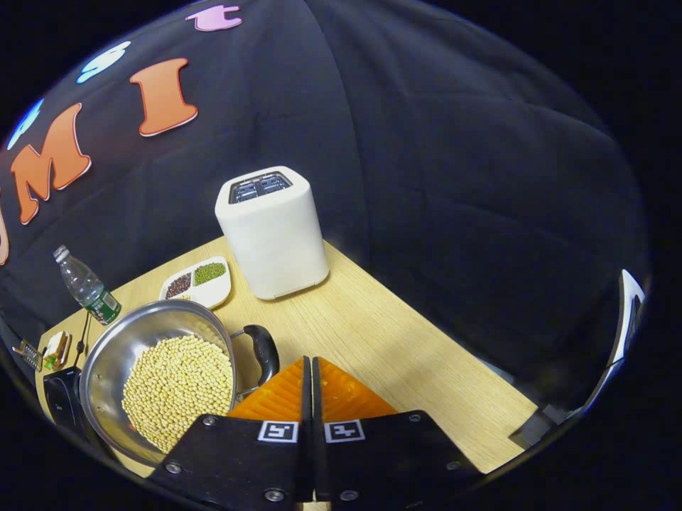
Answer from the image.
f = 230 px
how much further back is the point at [113, 257] compared to the white toaster at [273, 230]
Give it in centimeters. -> It's 15.9 centimetres deeper.
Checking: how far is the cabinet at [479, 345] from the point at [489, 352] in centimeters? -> I can't find the cabinet in this picture.
Find a steel pot. Give the pixel, then the depth in centimeters. -> [137, 341], 21.2 centimetres
The point at [143, 284] further away than the point at [193, 194]? (Y/N) -> N
Please report the distance between the lens and the point at [172, 370]. Give it in centimeters. -> The camera is 19.4 centimetres from the point at [172, 370].
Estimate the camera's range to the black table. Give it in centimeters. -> No black table in view, so I can't say.
